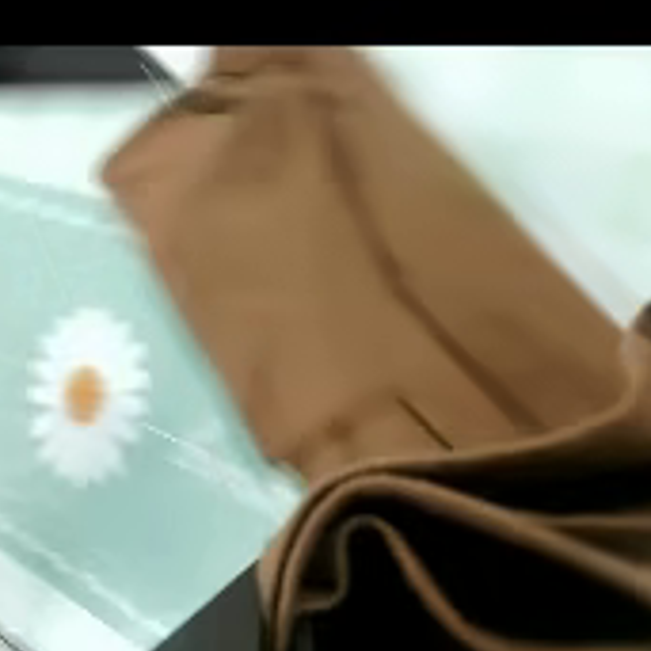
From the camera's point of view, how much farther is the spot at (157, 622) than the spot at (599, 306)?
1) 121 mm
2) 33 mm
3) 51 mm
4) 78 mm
1
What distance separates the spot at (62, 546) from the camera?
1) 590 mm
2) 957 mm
1
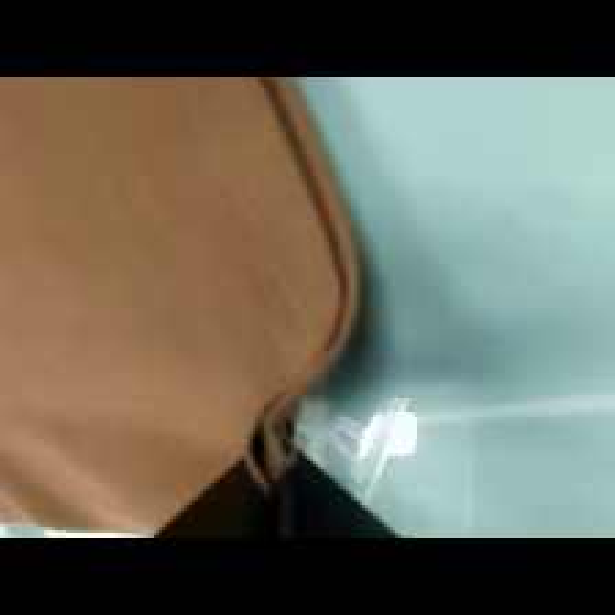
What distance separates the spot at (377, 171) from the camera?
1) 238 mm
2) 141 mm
2
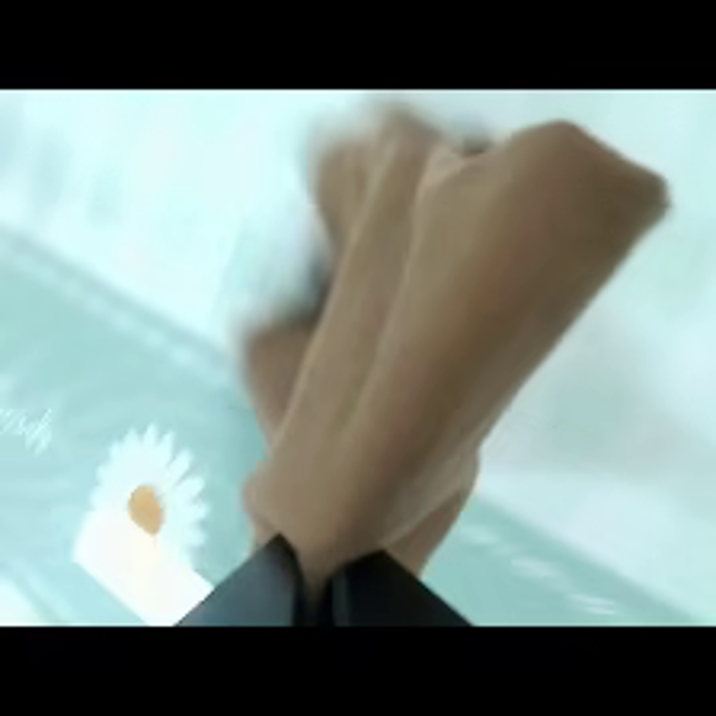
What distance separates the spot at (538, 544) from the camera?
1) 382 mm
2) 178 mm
1
